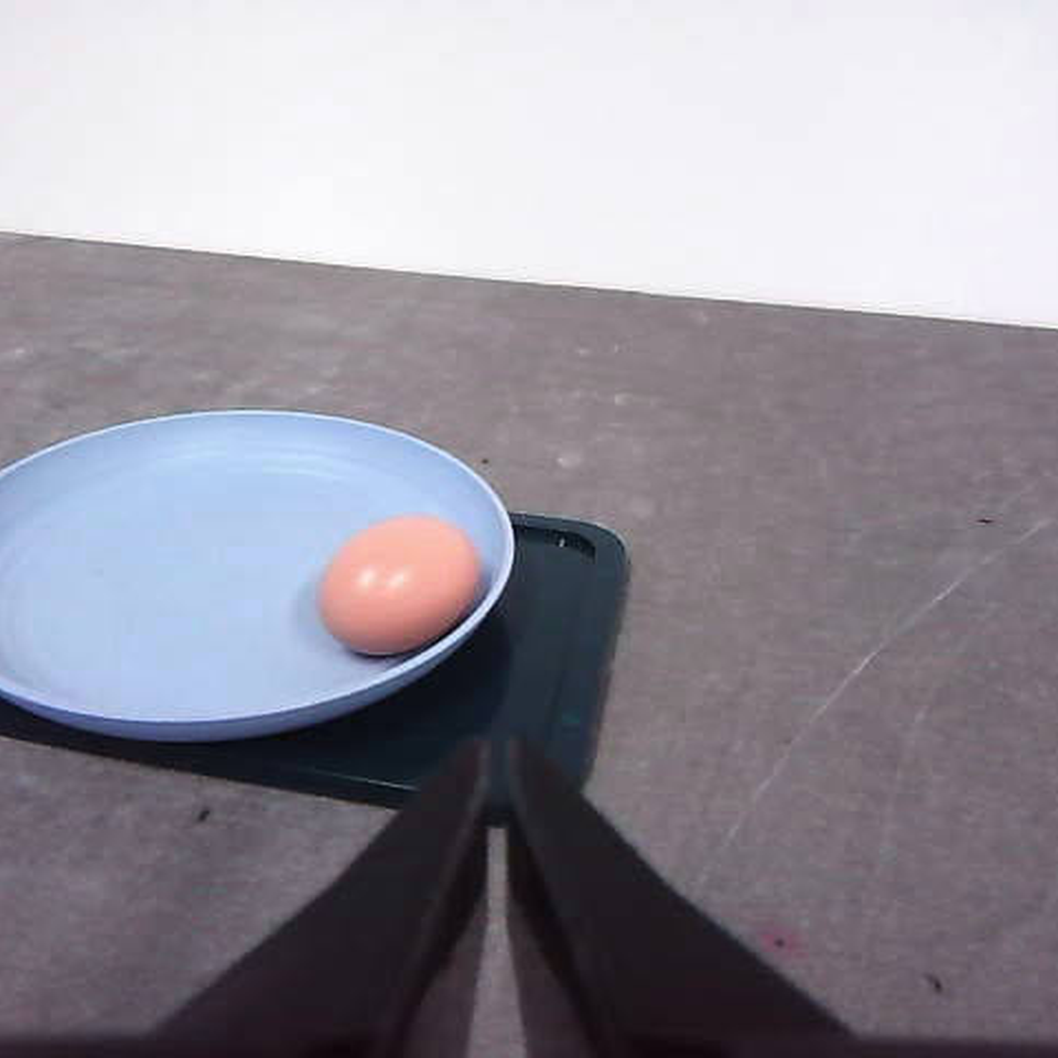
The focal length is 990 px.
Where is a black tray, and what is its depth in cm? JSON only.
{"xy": [525, 677], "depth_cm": 33.5}
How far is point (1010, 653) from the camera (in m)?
0.36
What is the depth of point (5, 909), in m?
0.26
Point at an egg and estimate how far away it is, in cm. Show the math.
Position in the image: (402, 583)
Edge pixels: (320, 585), (477, 585)
Span in the image = 477 - 320 = 157 px
Actual span: about 5.1 cm
Depth = focal length * actual span / span in the image = 990 * 5.1 / 157 = 32.2 cm
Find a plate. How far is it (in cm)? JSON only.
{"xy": [124, 583], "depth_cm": 36.5}
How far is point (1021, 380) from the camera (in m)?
0.59
